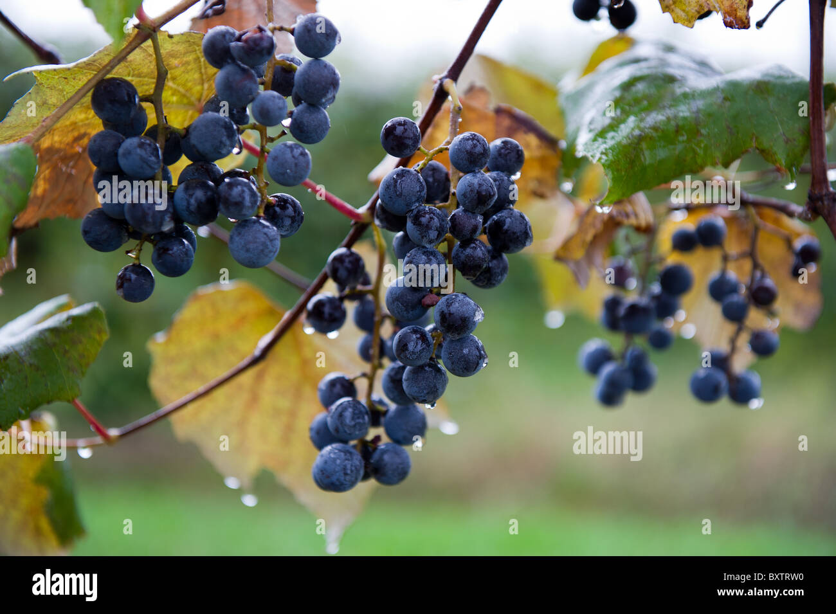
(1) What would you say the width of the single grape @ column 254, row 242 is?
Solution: 1.5 centimetres
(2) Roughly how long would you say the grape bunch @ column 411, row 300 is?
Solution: 11.4 centimetres
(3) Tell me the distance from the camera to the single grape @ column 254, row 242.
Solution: 28.3 centimetres
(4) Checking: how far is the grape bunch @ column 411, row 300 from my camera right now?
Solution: 29.4 centimetres
